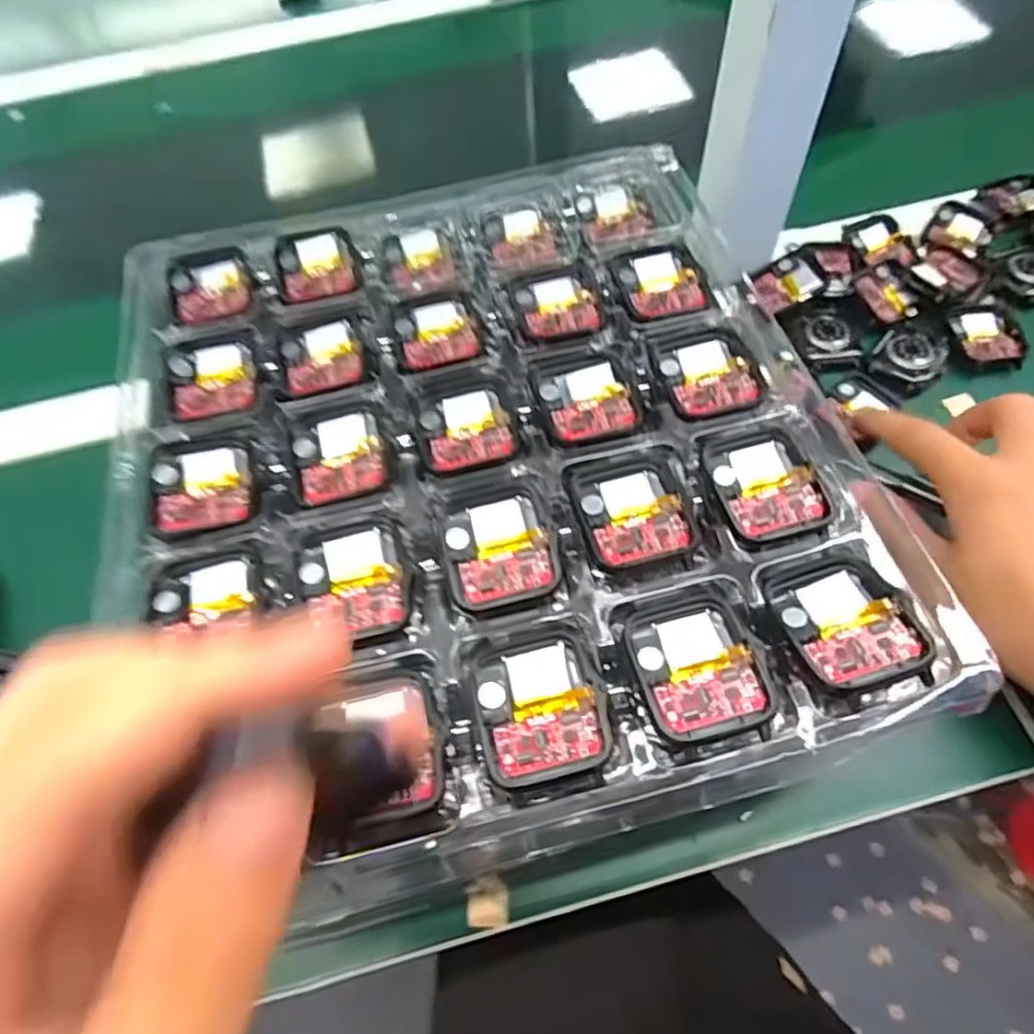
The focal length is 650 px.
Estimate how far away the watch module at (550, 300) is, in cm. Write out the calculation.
Edge pixels: (515, 317), (599, 297)
Real size ≈ 3.7 cm
Apparent size = √((599 − 515)² + (317 − 297)²) = 86 px
Depth = focal length × real size / apparent size = 650 × 3.7 / 86 = 28.0 cm
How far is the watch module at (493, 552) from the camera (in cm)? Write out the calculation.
Edge pixels: (447, 566), (553, 539)
Real size ≈ 3.7 cm
Apparent size = √((553 − 447)² + (566 − 539)²) = 109 px
Depth = focal length × real size / apparent size = 650 × 3.7 / 109 = 22.1 cm
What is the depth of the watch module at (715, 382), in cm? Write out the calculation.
Edge pixels: (668, 398), (762, 375)
Real size ≈ 3.8 cm
Apparent size = √((762 − 668)² + (398 − 375)²) = 97 px
Depth = focal length × real size / apparent size = 650 × 3.8 / 97 = 25.5 cm
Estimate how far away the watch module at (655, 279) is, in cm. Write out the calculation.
Edge pixels: (618, 294), (704, 275)
Real size ≈ 3.8 cm
Apparent size = √((704 − 618)² + (294 − 275)²) = 88 px
Depth = focal length × real size / apparent size = 650 × 3.8 / 88 = 28.1 cm
